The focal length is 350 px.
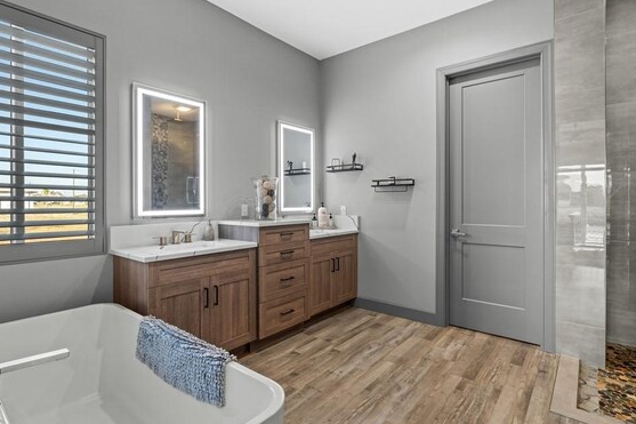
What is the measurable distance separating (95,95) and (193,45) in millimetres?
959

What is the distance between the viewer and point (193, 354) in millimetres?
1586

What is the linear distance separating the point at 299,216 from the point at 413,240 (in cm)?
131

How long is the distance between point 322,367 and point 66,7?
9.84 feet

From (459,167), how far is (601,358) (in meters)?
1.82

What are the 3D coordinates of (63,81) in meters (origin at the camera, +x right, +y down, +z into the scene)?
(-1.64, -0.84, 2.20)

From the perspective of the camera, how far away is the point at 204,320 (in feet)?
8.11

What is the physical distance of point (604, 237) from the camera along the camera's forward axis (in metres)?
2.56

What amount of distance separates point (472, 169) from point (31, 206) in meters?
3.45

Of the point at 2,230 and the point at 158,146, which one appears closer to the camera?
the point at 2,230

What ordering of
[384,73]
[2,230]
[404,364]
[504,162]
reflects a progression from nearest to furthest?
[2,230] < [404,364] < [504,162] < [384,73]

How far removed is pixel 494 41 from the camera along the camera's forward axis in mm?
3066

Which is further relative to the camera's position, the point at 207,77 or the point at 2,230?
the point at 207,77

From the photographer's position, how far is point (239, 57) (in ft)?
10.8

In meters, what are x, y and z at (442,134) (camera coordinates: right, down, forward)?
(1.20, -0.75, 3.36)

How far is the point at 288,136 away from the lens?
3872 millimetres

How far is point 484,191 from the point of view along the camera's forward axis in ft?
10.7

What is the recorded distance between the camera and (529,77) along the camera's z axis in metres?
2.98

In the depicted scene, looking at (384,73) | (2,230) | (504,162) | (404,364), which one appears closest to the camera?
(2,230)

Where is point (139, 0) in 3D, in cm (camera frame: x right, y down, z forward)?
(-134, -159, 255)

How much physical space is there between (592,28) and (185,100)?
10.4 feet

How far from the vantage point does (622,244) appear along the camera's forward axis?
2.96 meters

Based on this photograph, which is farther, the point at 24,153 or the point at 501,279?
the point at 501,279
